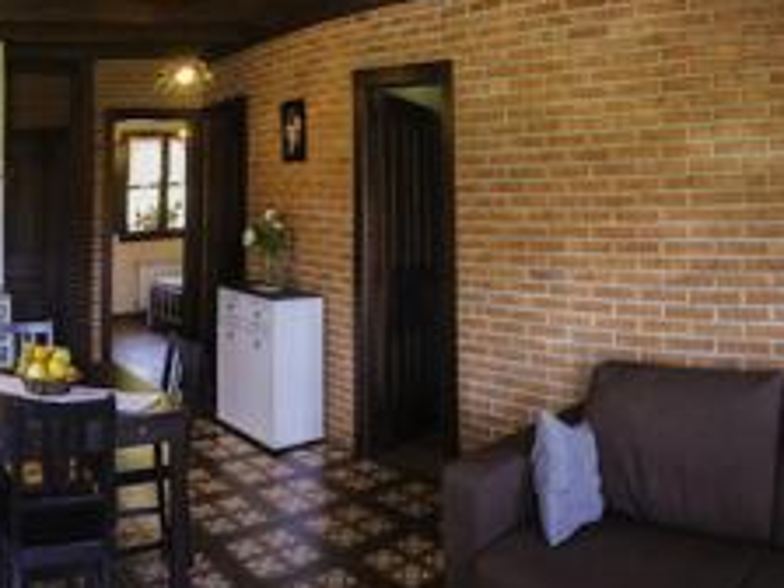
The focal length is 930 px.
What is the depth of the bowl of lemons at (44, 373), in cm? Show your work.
Endpoints: (15, 372), (80, 372)
Physical span ≈ 24.0 cm
Span in pixels = 80 - 15 = 65 px
Distance = focal length × physical span / span in pixels = 930 × 24.0 / 65 = 343.4 cm
